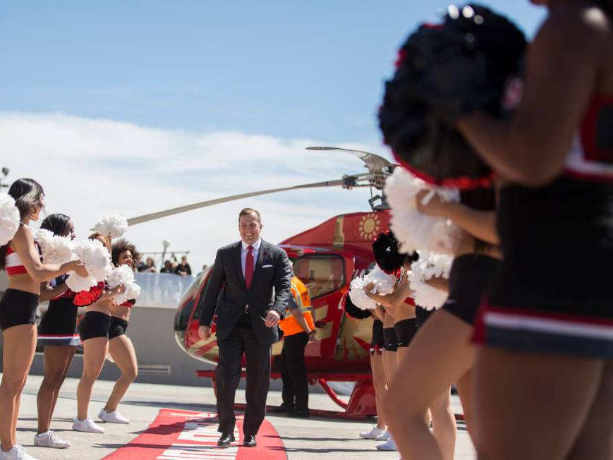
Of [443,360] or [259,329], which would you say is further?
[259,329]

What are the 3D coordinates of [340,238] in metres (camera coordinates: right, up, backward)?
(0.56, -0.15, -13.77)

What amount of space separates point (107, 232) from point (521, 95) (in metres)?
7.23

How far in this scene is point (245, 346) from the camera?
7921 millimetres

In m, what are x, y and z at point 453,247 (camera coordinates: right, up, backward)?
(0.54, -0.07, -3.06)

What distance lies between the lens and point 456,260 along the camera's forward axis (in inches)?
120

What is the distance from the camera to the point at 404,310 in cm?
668

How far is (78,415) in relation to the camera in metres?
8.01

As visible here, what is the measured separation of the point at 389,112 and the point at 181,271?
20357mm

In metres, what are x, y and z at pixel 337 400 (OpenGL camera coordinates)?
(0.46, -2.52, -12.31)

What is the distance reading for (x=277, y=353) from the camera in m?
12.7

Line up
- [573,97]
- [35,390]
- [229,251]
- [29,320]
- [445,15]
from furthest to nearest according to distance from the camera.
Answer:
[35,390]
[229,251]
[29,320]
[445,15]
[573,97]

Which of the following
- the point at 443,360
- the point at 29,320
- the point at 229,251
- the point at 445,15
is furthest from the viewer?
the point at 229,251

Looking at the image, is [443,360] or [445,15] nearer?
[445,15]

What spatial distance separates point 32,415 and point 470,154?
313 inches

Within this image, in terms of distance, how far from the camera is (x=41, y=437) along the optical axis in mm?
6502

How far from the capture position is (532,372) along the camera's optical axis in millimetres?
1715

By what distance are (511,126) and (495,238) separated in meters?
0.86

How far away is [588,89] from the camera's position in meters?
1.65

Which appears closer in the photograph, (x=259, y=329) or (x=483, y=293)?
(x=483, y=293)

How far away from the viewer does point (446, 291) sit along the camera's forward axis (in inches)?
152

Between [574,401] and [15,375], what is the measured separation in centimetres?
429

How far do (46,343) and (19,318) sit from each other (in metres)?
1.58
